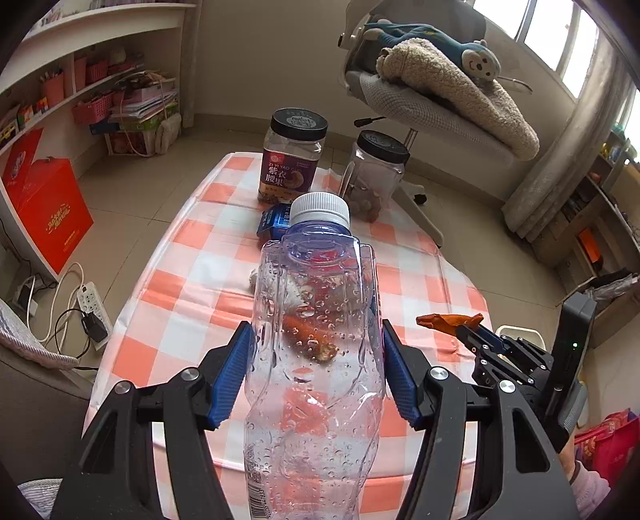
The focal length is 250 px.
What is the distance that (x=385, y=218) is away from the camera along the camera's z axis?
509 mm

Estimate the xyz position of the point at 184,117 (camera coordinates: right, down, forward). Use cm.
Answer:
(-67.5, -76.7, 97.7)

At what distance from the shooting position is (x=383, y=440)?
0.804 feet

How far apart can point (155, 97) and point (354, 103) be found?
3.140 feet

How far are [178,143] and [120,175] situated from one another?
1.149 feet

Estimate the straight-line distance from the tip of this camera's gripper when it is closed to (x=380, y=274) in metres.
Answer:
0.301

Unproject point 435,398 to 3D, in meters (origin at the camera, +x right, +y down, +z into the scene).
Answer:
(0.039, 0.044, 0.065)

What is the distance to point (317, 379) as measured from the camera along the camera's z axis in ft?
0.285

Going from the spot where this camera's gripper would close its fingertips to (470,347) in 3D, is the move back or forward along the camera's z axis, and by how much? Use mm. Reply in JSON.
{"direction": "forward", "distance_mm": 76}

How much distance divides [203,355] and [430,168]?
1441mm

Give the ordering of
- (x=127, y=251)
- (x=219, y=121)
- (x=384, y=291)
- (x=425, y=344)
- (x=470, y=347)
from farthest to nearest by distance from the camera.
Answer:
1. (x=219, y=121)
2. (x=127, y=251)
3. (x=384, y=291)
4. (x=425, y=344)
5. (x=470, y=347)

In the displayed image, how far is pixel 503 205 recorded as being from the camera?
1.304 m

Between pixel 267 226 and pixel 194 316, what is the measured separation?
0.570 ft

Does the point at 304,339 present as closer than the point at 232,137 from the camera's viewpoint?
Yes

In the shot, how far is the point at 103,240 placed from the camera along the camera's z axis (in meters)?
0.602

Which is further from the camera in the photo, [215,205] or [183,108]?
[183,108]

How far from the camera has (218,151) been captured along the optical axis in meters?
1.016

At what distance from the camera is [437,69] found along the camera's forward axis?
337mm

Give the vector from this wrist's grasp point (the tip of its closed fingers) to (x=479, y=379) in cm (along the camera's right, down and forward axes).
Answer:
(13.7, 6.1, 2.5)

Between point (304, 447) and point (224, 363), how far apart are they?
44 mm

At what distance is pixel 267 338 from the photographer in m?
0.098

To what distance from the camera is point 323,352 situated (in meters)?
0.092

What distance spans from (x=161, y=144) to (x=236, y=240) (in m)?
0.946

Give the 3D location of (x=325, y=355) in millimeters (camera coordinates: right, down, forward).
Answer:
(4, 35, 91)

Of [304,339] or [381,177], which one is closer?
[304,339]

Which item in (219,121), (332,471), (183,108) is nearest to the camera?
(332,471)

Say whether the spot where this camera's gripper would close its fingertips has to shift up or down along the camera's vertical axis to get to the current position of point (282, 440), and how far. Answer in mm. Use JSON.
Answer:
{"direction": "down", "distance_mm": 31}
